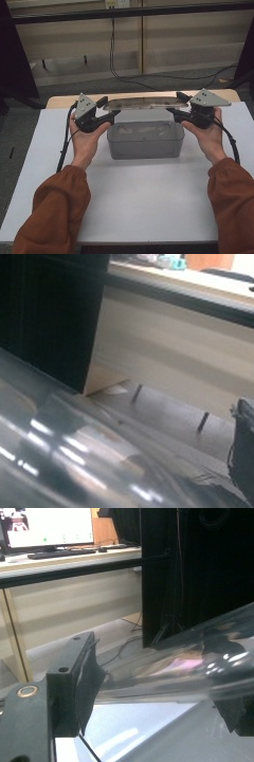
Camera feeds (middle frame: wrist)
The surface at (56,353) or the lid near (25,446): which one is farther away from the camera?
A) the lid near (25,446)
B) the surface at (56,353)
B
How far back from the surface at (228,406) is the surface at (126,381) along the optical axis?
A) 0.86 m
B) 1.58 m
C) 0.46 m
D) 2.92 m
A
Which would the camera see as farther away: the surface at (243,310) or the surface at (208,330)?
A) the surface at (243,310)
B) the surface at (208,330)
B
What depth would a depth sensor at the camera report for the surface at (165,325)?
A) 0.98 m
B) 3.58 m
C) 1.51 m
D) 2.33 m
C
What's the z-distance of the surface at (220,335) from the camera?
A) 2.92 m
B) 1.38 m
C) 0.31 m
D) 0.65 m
B
